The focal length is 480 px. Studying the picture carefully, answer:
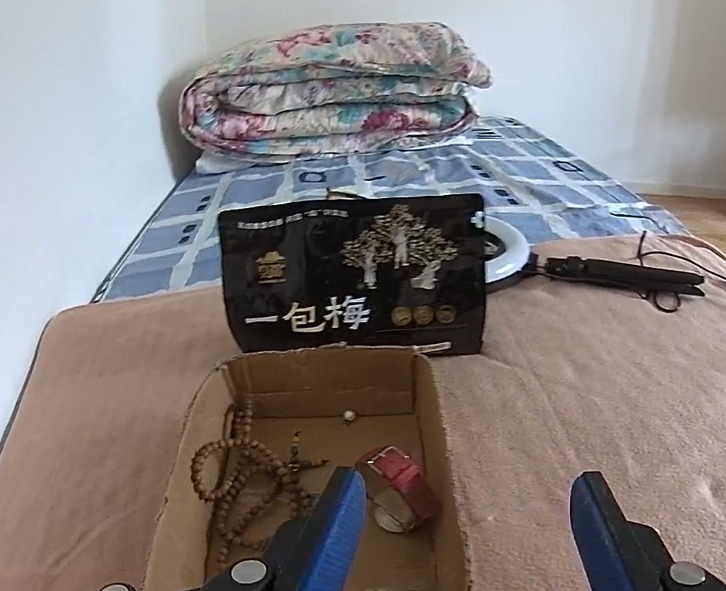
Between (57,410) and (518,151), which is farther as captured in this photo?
(518,151)

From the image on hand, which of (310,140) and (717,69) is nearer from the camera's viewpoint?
(310,140)

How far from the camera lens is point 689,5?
133.5cm

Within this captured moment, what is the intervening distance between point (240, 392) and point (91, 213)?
0.52 meters

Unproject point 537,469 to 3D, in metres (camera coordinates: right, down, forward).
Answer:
(0.127, 0.128, 0.321)

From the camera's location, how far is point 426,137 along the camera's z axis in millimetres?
1160

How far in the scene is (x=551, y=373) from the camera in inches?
16.23

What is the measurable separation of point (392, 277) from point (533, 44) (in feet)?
4.83

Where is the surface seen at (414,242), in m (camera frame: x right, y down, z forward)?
(0.044, -0.046, 0.414)

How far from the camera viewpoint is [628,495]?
0.940 feet

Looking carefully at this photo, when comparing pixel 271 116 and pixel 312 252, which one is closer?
pixel 312 252

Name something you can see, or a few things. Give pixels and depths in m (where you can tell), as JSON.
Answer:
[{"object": "red-strapped watch", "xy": [401, 490], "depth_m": 0.260}, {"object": "shallow cardboard box", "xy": [339, 381], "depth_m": 0.374}, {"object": "brown bead necklace", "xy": [238, 482]}, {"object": "black printed bag", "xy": [354, 280], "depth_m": 0.425}, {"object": "folded quilt", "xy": [331, 78], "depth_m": 1.055}]

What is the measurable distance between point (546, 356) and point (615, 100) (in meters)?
1.61

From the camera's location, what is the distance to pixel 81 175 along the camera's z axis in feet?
2.14

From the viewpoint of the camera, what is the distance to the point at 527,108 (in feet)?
5.23

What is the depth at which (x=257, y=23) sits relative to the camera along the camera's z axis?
4.472 ft

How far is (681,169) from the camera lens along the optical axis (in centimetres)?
173.3

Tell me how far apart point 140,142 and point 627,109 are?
169.2 centimetres
